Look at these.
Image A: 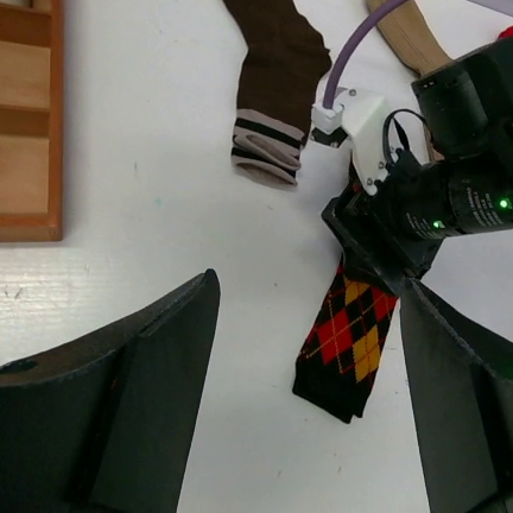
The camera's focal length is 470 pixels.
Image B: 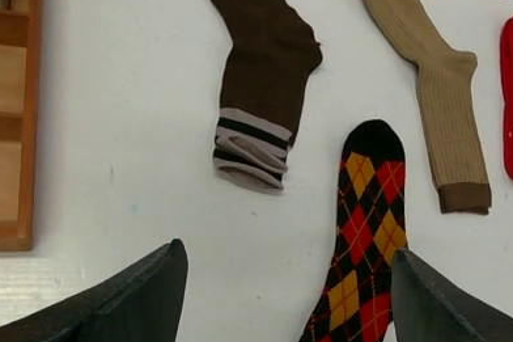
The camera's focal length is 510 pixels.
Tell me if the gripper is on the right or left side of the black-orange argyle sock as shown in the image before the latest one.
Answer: left
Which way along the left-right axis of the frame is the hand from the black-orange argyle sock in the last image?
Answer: left
